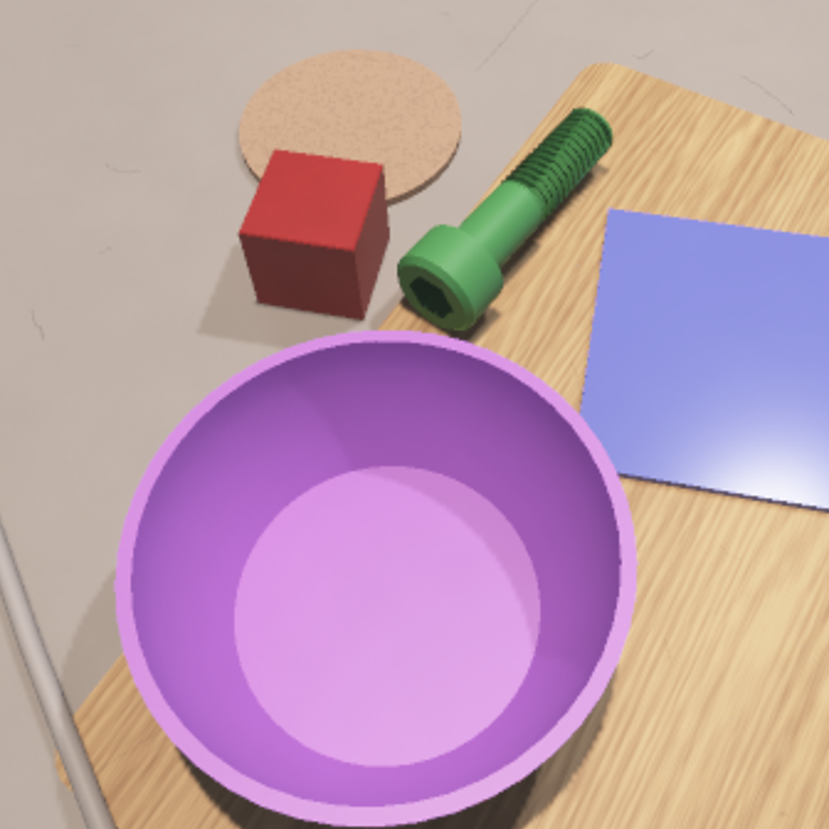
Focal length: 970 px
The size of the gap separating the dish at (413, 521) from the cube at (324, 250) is 38 millimetres.
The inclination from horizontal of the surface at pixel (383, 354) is 80°.
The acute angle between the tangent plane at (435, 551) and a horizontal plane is 0°.
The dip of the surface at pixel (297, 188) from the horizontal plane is 0°.
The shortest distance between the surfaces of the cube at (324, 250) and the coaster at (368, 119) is 7 millimetres.
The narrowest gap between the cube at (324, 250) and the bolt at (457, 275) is 10 millimetres.
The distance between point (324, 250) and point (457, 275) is 41 millimetres.
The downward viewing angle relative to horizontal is 60°.
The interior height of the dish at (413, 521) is 43 millimetres.
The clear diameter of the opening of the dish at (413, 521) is 116 millimetres.
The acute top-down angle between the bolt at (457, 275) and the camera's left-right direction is 52°.
